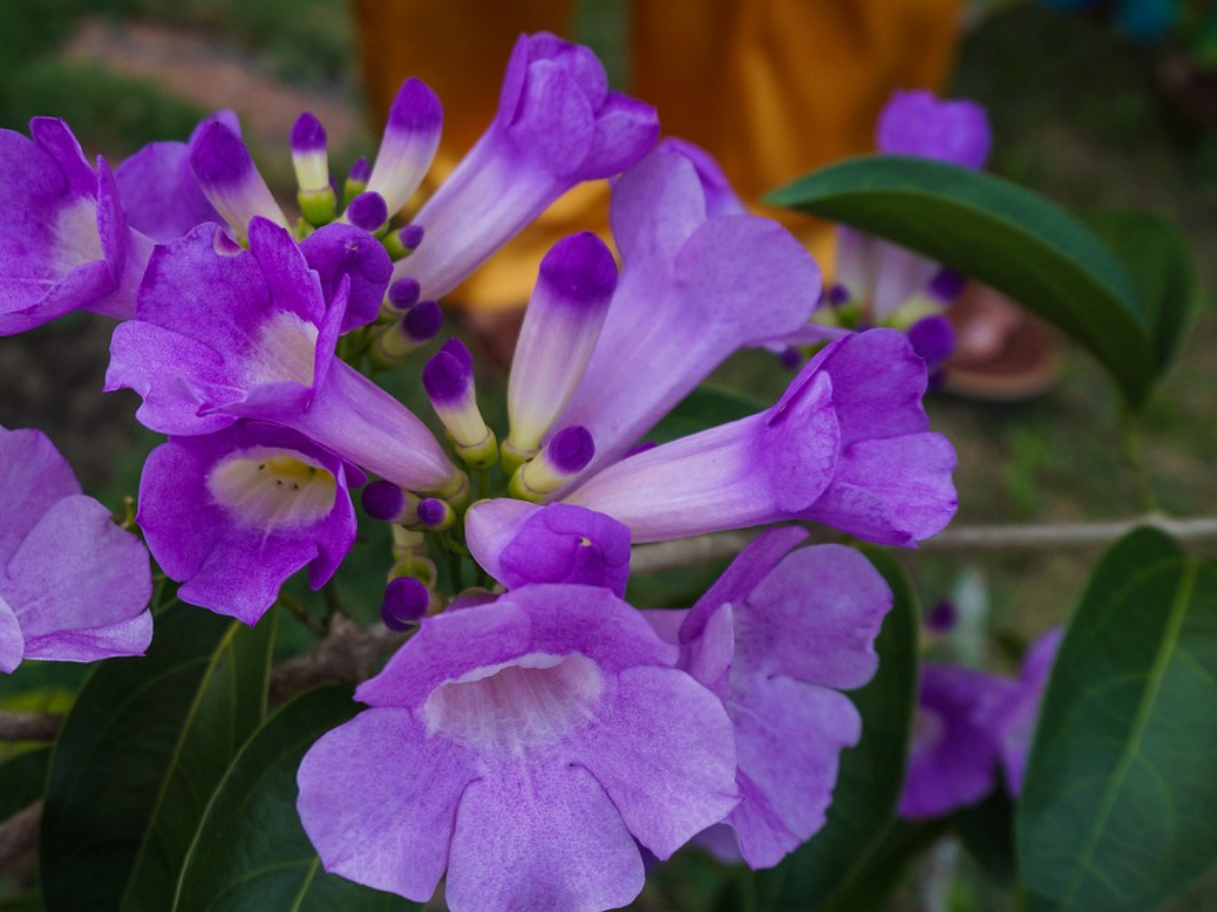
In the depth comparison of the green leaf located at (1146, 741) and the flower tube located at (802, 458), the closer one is the flower tube.
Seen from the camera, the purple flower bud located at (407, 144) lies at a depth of 298 millimetres.
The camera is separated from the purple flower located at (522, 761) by 250 millimetres.
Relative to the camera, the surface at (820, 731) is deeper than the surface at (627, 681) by 36 millimetres.
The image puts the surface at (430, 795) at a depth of 247 millimetres.
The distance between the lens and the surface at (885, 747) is 327 millimetres.
